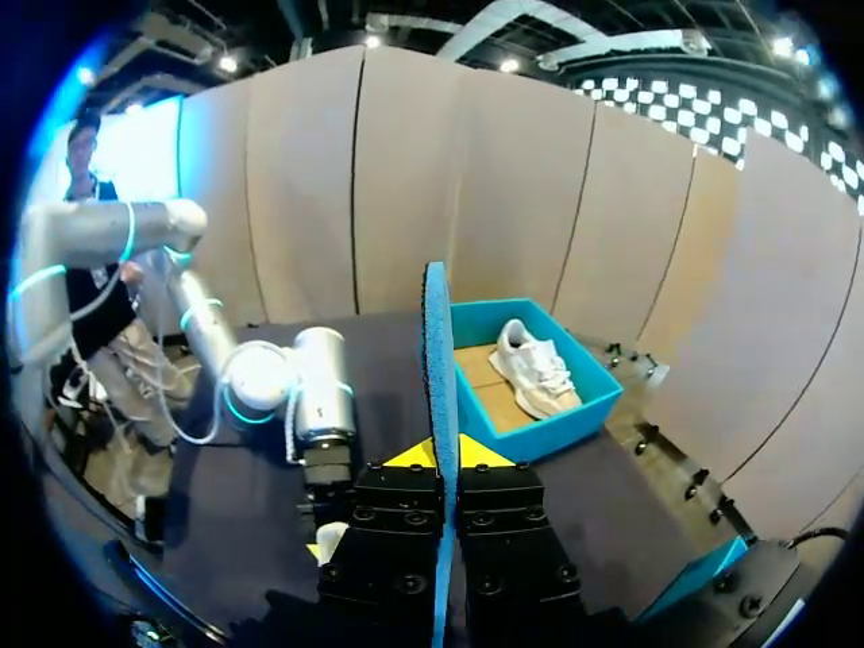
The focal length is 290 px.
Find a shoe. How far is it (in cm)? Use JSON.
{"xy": [529, 363], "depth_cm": 59.6}
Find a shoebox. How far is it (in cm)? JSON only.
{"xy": [493, 392], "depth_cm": 64.1}
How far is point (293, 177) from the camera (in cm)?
123.7
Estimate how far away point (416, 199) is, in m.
1.503
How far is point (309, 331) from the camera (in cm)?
44.9
